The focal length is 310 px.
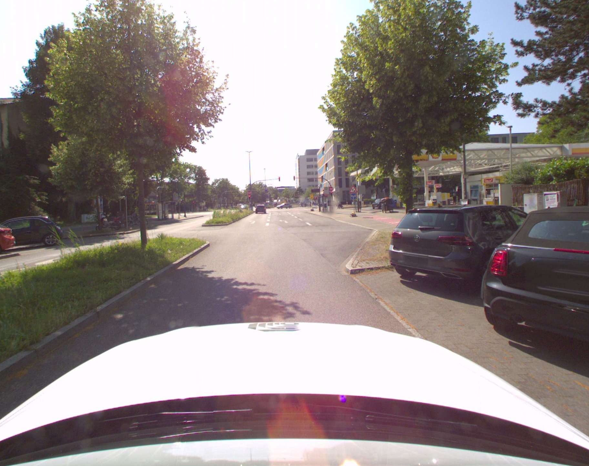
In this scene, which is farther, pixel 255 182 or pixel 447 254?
pixel 255 182

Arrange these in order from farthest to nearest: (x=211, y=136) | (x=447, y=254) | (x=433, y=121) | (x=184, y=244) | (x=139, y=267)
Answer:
(x=184, y=244), (x=211, y=136), (x=433, y=121), (x=139, y=267), (x=447, y=254)

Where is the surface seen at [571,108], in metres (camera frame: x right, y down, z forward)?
(9.44, -4.23, 11.19)

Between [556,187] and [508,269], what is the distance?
570 inches

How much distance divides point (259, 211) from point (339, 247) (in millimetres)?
40536

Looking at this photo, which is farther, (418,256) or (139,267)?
(139,267)

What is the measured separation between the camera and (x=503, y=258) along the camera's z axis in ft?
12.1

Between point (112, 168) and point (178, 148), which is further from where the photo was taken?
point (112, 168)

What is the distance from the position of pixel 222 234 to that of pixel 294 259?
8343 mm

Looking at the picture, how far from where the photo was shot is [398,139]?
813cm

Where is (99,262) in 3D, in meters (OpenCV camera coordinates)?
(-4.49, 0.68, 6.94)

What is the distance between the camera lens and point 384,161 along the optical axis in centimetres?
921

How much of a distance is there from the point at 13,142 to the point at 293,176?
135ft

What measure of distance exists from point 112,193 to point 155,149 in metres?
14.2

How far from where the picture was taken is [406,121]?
8.18 m

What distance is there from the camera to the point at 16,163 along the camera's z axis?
97.4ft

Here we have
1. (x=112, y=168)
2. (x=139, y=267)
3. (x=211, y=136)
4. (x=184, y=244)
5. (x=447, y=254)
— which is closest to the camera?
(x=447, y=254)

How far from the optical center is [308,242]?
12545 millimetres

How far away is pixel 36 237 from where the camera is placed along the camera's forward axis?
1343cm

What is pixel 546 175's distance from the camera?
16.0 meters

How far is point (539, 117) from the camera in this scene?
12.3 meters

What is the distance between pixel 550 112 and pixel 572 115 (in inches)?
26.1

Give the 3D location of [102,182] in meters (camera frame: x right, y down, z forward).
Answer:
(-12.38, -3.16, 18.95)
